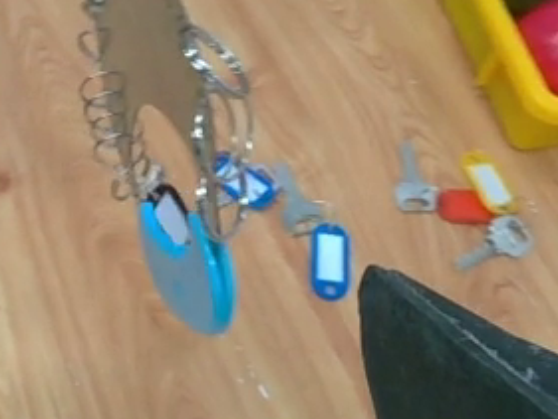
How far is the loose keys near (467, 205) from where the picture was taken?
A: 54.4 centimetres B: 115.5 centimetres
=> A
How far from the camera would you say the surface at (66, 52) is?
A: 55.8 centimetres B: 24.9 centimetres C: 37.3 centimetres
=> A
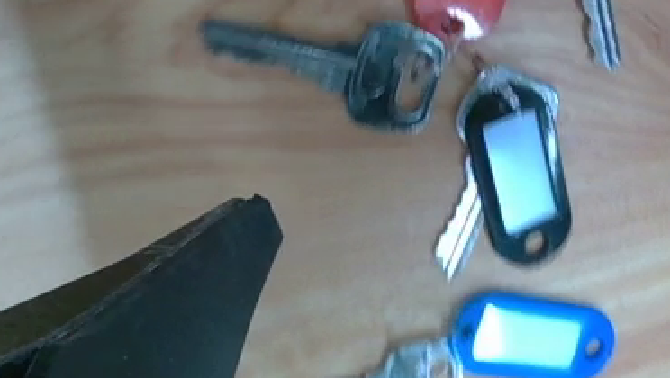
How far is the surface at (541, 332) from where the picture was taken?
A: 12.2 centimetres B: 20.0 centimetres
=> B
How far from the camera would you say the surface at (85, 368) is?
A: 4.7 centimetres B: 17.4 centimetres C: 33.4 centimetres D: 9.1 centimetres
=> D
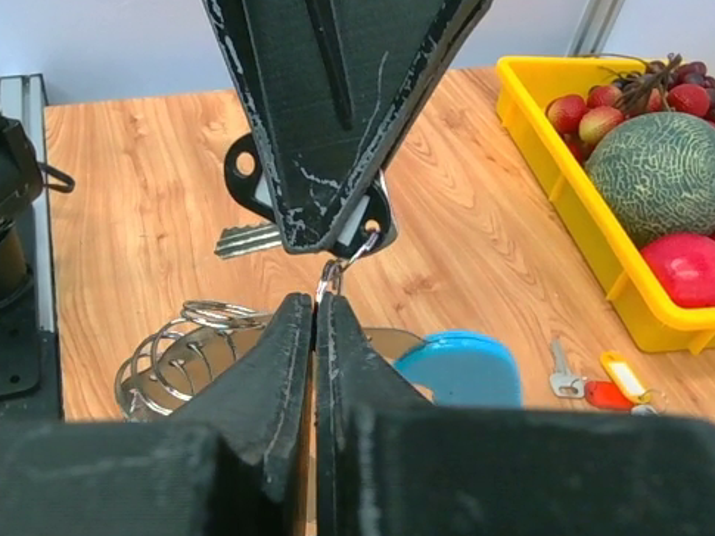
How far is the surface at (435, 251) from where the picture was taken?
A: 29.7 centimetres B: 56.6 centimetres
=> B
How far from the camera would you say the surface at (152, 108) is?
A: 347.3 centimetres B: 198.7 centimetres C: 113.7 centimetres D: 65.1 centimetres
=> D
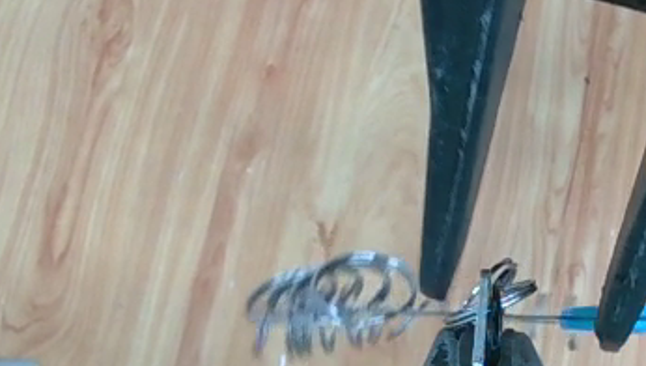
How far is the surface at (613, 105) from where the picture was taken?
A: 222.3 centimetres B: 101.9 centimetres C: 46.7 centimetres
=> C
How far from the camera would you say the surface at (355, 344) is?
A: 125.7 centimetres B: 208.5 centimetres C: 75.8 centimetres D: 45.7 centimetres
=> D
